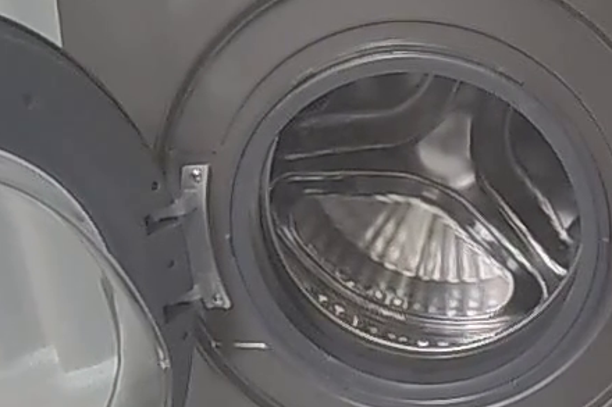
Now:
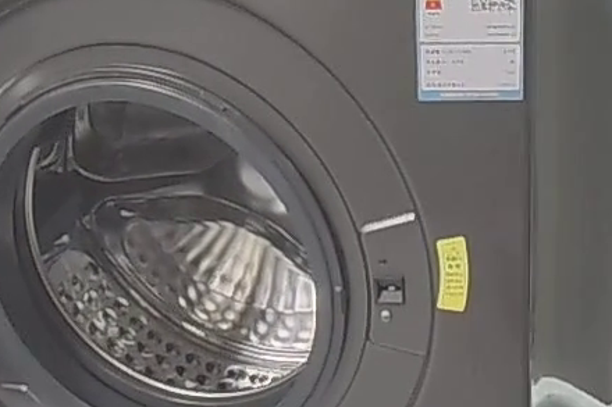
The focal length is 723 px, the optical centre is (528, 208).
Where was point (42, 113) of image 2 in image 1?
[329, 82]
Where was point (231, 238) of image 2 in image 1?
[409, 211]
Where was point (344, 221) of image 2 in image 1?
out of view
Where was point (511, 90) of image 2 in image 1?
out of view
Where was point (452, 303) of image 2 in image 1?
out of view
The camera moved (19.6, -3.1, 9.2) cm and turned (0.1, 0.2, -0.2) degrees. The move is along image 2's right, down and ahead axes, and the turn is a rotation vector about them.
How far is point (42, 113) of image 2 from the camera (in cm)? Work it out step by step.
In image 1: (329, 82)
Lens distortion: too large to triangulate
Depth ≈ 46.3 cm
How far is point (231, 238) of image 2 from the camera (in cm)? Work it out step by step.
In image 1: (409, 211)
Lens distortion: too large to triangulate
Depth ≈ 82.0 cm
